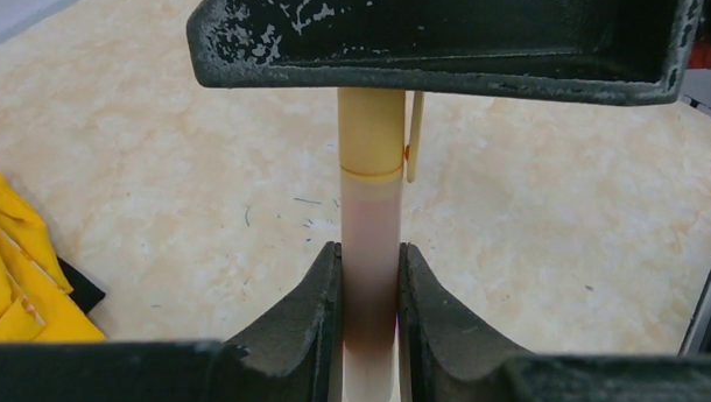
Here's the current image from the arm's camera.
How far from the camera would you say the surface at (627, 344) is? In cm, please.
~41.2 centimeters.

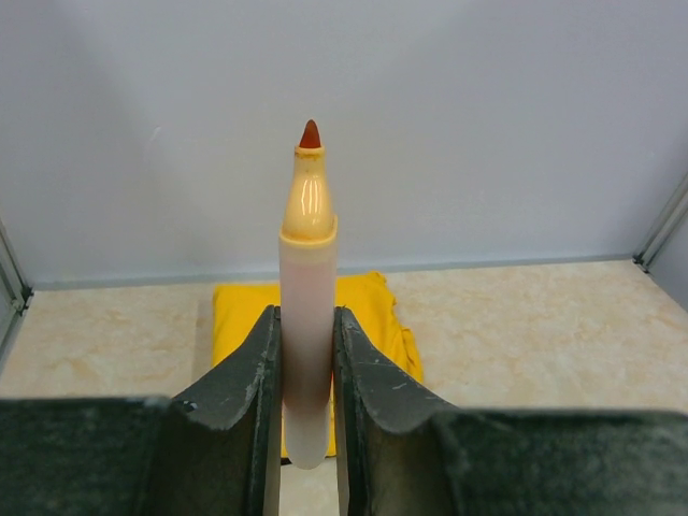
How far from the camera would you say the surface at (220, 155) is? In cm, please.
~67.0 centimeters.

